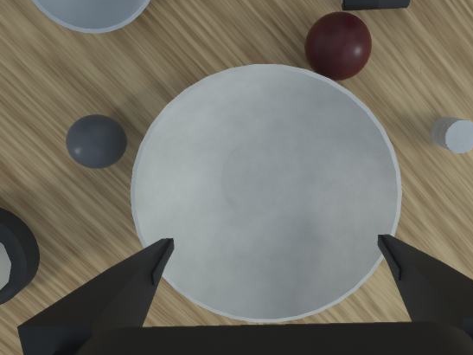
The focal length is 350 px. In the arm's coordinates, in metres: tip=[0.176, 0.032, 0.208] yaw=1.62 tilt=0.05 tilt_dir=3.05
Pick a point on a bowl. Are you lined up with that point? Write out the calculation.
Bowl: at (266, 192)
Spot straight below the gripper: (273, 175)
Offset right in the picture ~ -0.006 m
Offset up in the picture ~ -0.015 m
Picture right, in the arm's axes = (cos(yaw), sin(yaw)) = (cos(1.62), sin(1.62)) = (-0.049, 0.999)
Picture up, in the arm's axes = (-sin(yaw), cos(yaw)) = (-0.999, -0.049)
Move = offset right * picture right + offset up * picture up = -0.006 * (-0.049, 0.999) + (-0.015) * (-0.999, -0.049) = (0.015, -0.005) m
Target = tip + move = (0.176, 0.032) + (0.015, -0.005) = (0.191, 0.027) m
Length of the move = sqrt(0.015**2 + (-0.005)**2) = 0.016 m
Lined up (within 0.02 m)? 0.016 < 0.02, so yes
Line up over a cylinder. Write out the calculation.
Cylinder: at (455, 134)
Spot straight below the gripper: (273, 175)
Offset right in the picture ~ 0.143 m
Offset up in the picture ~ 0.037 m
Picture right, in the arm's axes = (cos(yaw), sin(yaw)) = (cos(1.62), sin(1.62)) = (-0.049, 0.999)
Picture up, in the arm's axes = (-sin(yaw), cos(yaw)) = (-0.999, -0.049)
Move = offset right * picture right + offset up * picture up = 0.143 * (-0.049, 0.999) + 0.037 * (-0.999, -0.049) = (-0.044, 0.141) m
Target = tip + move = (0.176, 0.032) + (-0.044, 0.141) = (0.132, 0.173) m
Length of the move = sqrt((-0.044)**2 + 0.141**2) = 0.148 m
Lined up already (within 0.02 m)? 0.148 >= 0.02, so no
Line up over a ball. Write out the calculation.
Ball: at (338, 46)
Spot straight below the gripper: (273, 175)
Offset right in the picture ~ 0.046 m
Offset up in the picture ~ 0.103 m
Picture right, in the arm's axes = (cos(yaw), sin(yaw)) = (cos(1.62), sin(1.62)) = (-0.049, 0.999)
Picture up, in the arm's axes = (-sin(yaw), cos(yaw)) = (-0.999, -0.049)
Move = offset right * picture right + offset up * picture up = 0.046 * (-0.049, 0.999) + 0.103 * (-0.999, -0.049) = (-0.105, 0.041) m
Target = tip + move = (0.176, 0.032) + (-0.105, 0.041) = (0.071, 0.073) m
Length of the move = sqrt((-0.105)**2 + 0.041**2) = 0.113 m
Lined up already (within 0.02 m)? 0.113 >= 0.02, so no
